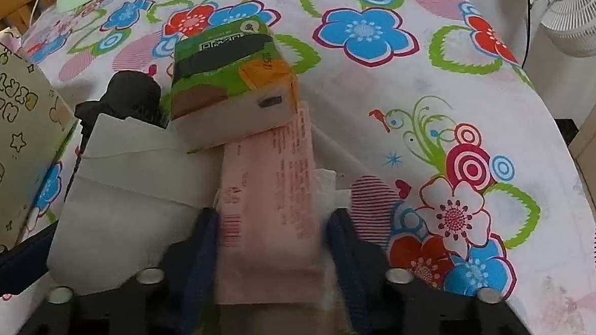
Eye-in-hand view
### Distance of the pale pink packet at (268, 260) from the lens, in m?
About 0.106 m.

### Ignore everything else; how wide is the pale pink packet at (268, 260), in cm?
About 3.7 cm.

